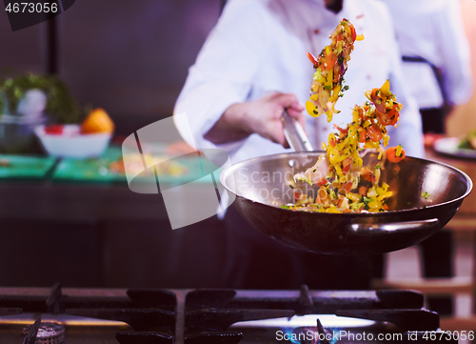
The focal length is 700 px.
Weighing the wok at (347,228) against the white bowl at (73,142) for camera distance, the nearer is the wok.
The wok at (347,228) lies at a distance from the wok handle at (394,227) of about six centimetres.
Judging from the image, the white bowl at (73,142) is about eighteen centimetres long.
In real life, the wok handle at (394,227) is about twelve centimetres long.
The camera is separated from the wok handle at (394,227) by eighty-nine centimetres.
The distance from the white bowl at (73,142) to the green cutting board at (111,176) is fifteen centimetres.
